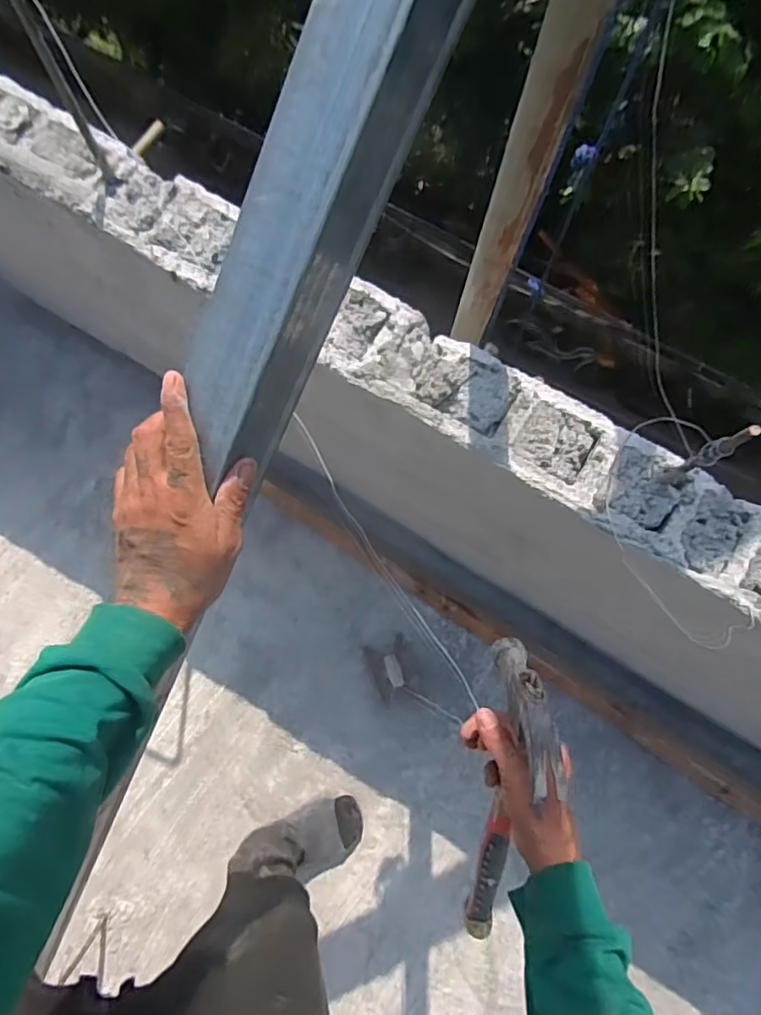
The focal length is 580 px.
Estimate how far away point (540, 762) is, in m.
0.49
